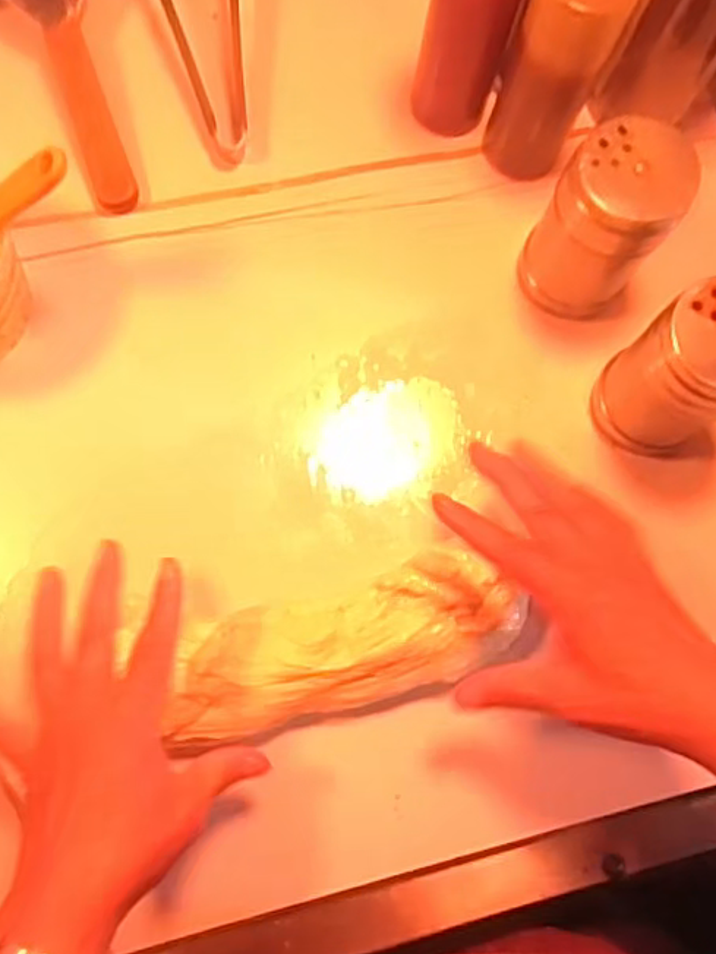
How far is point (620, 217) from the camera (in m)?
0.436
